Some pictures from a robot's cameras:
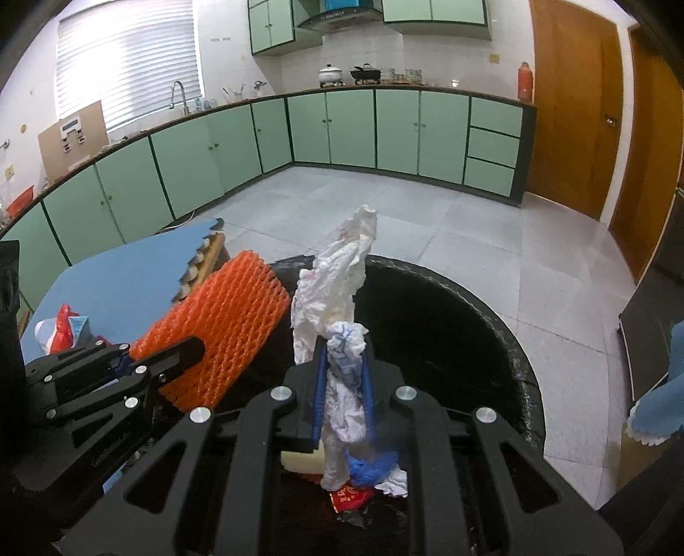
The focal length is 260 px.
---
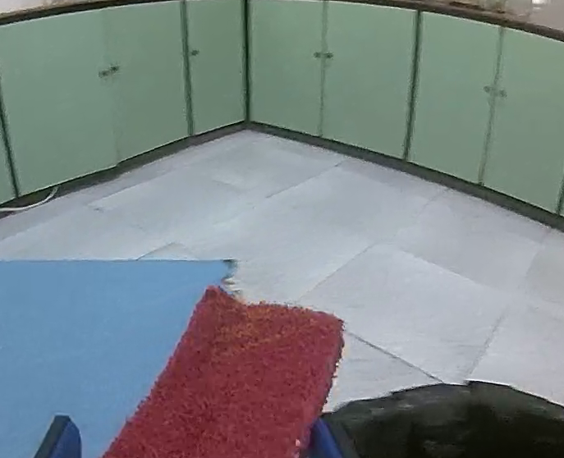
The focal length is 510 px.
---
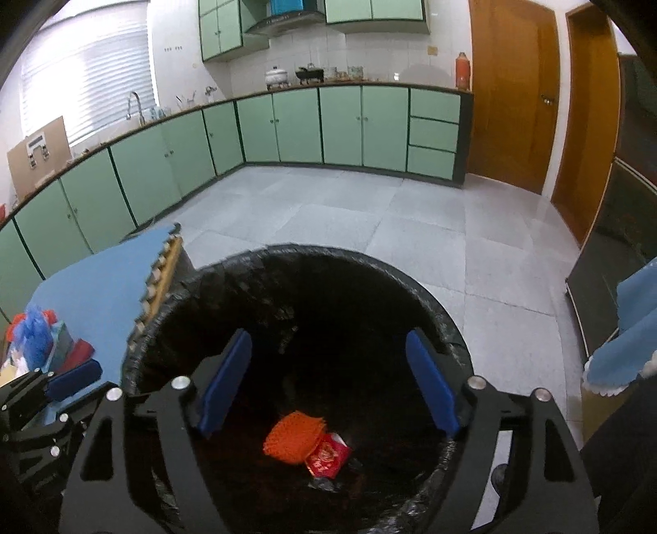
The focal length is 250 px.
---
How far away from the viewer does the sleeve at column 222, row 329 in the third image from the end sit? 16.4 cm
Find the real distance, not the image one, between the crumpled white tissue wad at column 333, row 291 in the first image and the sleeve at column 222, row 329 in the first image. 9.7 cm
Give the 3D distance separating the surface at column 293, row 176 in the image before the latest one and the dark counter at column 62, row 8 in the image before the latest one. 116.0 cm
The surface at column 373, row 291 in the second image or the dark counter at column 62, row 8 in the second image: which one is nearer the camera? The surface at column 373, row 291 in the second image
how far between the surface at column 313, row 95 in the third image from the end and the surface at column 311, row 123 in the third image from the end 28.2 cm
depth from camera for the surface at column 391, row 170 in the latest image 185.1 cm
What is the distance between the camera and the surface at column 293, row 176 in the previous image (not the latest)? 213.7 cm
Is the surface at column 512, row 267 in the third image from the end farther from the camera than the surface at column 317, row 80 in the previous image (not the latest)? No
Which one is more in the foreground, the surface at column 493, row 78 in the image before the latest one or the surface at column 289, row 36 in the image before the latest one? The surface at column 493, row 78 in the image before the latest one
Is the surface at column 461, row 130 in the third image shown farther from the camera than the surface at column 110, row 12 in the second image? No
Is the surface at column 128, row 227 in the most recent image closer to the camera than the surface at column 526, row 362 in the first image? No
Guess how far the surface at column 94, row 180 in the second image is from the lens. 206.7 cm
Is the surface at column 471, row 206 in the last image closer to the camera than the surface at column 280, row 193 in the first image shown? Yes
